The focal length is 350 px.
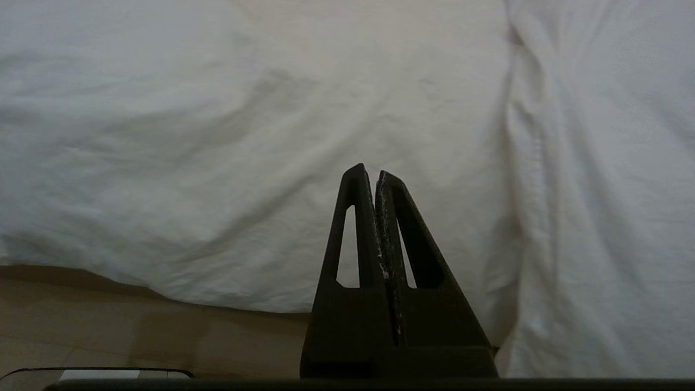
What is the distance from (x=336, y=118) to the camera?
321mm

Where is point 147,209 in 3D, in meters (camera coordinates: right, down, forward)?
(-0.207, 0.013, 0.362)

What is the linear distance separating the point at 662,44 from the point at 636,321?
21.6cm

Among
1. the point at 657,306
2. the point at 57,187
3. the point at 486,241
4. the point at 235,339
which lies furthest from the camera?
the point at 235,339

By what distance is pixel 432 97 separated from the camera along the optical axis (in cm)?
31.4

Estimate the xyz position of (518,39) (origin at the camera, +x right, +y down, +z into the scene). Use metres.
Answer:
(0.161, -0.149, 0.334)

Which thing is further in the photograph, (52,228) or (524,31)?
(52,228)

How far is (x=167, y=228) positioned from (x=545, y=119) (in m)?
0.360

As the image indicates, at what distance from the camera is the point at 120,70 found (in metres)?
0.350

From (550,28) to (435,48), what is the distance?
0.100 meters

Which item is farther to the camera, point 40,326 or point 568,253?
point 40,326

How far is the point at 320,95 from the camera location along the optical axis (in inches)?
12.82

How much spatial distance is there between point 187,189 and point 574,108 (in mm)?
350

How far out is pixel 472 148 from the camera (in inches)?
11.93

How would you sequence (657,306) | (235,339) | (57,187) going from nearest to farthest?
(657,306) < (57,187) < (235,339)

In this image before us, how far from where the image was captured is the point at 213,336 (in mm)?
745

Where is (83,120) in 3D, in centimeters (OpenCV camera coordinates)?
(-26.2, -7.5, 34.7)

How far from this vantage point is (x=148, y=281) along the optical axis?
0.405 meters

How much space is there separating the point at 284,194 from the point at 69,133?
22.6 centimetres

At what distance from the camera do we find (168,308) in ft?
2.591

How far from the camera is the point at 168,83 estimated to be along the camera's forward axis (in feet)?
1.134

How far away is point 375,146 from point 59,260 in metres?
0.402
